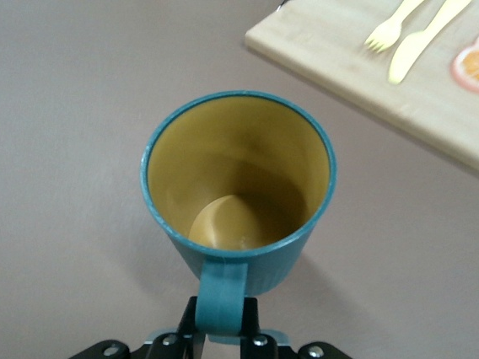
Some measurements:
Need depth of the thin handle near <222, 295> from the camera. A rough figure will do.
12 centimetres.

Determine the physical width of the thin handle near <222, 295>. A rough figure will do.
Something like 2 centimetres.

